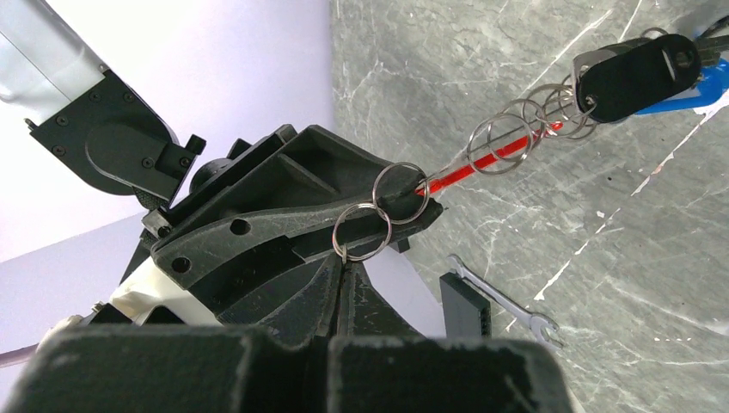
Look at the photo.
Compute the depth of point (413, 274) in camera coordinates. Measure in mm. Tell me briefly. The range from the camera to point (413, 274) is 810 mm.
In this picture, how far from the camera is point (382, 98), in mm? Tell me briefly. The distance between the lens and point (382, 98) is 645 mm.
What's the distance between point (475, 202) and point (413, 274), in mm? Tell me briefly. In the real scene, point (475, 202) and point (413, 274) are separated by 332 mm, point to point.
Which is further into the scene, point (449, 318) or point (426, 154)? Tell me briefly. Between point (449, 318) and point (426, 154), the object deeper in the scene is point (449, 318).
Okay, point (475, 202) versus point (699, 354): which one's closer to the camera? Tell me briefly. Checking point (475, 202) against point (699, 354), the one with less depth is point (699, 354).
Would point (529, 74) be more than 200 mm from the camera in this shot? Answer yes or no. Yes
Give the 3D distance separating point (382, 98) and point (426, 154). Measure in mm. Tell me briefly. Going straight from point (382, 98) to point (426, 154) covers 137 mm.
